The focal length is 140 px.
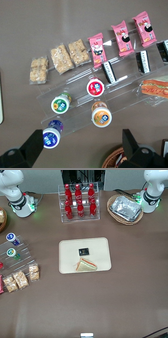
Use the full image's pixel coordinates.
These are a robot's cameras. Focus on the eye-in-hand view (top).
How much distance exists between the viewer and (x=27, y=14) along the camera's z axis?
22.12 inches

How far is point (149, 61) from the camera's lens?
56.3 centimetres

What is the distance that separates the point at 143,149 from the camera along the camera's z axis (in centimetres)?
9.3

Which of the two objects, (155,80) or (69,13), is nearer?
(155,80)

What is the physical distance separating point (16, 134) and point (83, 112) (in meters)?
0.32

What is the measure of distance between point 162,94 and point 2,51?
2.063ft

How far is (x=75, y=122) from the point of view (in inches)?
24.13

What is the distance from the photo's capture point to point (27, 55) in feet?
1.91

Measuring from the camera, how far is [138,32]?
0.51 meters

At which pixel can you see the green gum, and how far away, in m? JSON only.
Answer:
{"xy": [60, 104], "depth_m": 0.431}

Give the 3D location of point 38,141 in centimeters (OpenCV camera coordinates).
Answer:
(-4.3, 5.4, 12.8)

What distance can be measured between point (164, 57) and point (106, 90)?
250 millimetres

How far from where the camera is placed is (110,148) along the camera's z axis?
0.62m

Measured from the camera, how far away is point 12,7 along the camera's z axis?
1.842 feet

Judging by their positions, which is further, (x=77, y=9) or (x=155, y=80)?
(x=77, y=9)

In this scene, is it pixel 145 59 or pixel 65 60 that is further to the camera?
pixel 65 60

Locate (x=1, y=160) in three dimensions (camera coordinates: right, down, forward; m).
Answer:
(-0.056, 0.052, 0.095)

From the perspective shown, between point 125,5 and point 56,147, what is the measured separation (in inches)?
27.38
